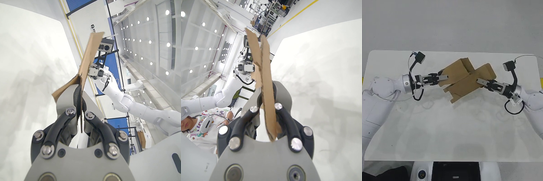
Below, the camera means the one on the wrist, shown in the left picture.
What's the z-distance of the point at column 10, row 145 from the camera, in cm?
around 14.7cm
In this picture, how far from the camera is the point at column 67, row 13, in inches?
around 96.2in
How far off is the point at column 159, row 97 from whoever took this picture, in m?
around 4.716m
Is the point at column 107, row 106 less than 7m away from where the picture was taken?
yes
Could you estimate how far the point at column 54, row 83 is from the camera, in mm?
around 341mm
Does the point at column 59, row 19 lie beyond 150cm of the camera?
yes
